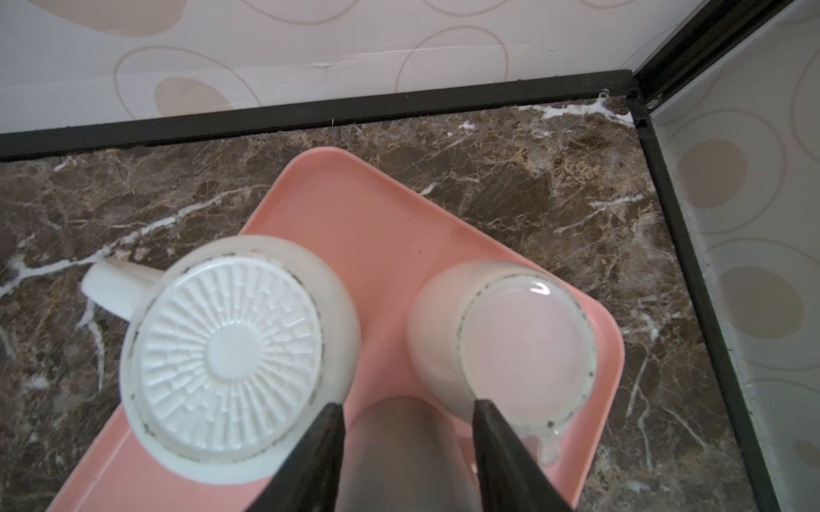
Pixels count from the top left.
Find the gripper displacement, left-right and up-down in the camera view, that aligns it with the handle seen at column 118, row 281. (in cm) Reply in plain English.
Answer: Before approaching the handle seen at column 118, row 281, the arm must first move 12.3 centimetres left and 2.2 centimetres up.
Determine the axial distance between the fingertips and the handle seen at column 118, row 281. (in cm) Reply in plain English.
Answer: In the gripper's forward direction, the gap from the tips to the handle seen at column 118, row 281 measures 4.4 centimetres.
